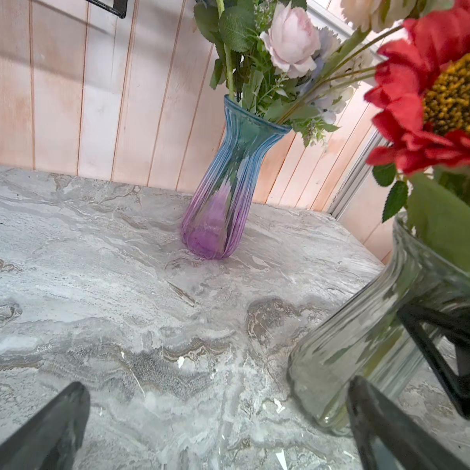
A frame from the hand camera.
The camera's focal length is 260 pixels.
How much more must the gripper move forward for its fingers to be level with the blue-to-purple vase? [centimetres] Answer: ~31.5cm.
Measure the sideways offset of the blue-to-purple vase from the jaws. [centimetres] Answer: Right: 0.7cm.
